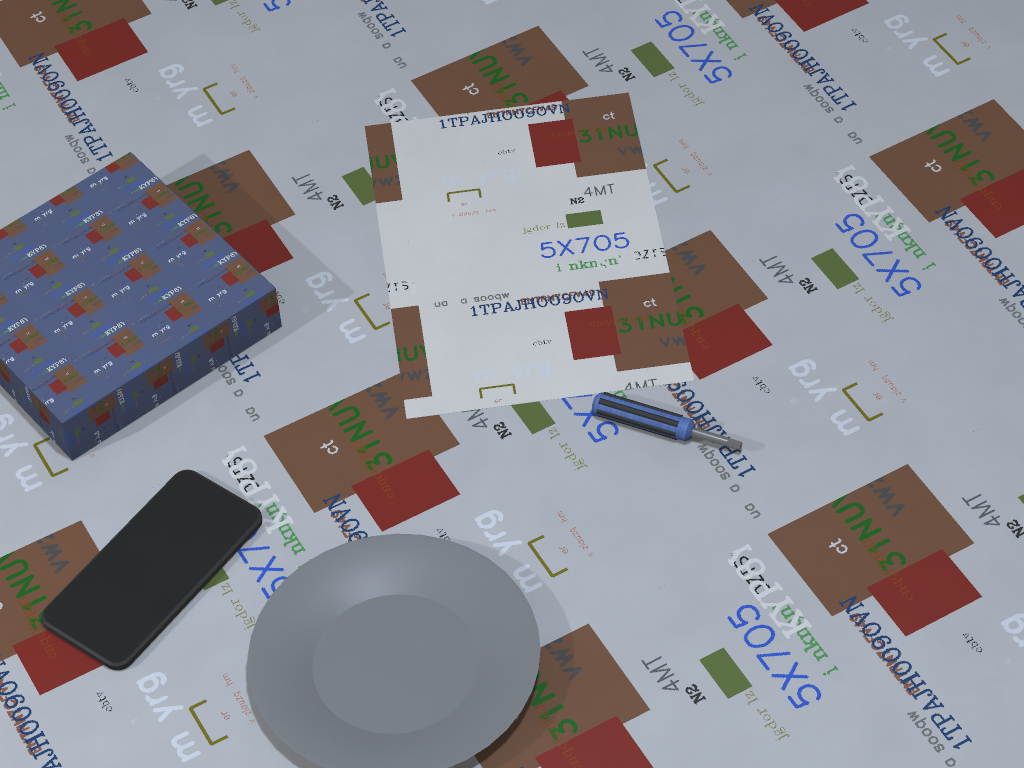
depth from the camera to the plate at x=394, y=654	6.3 ft
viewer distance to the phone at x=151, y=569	6.5 ft
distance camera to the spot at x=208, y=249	6.9 ft
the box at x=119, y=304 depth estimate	6.8 ft
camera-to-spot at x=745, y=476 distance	6.6 ft
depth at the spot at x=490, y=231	7.1 ft
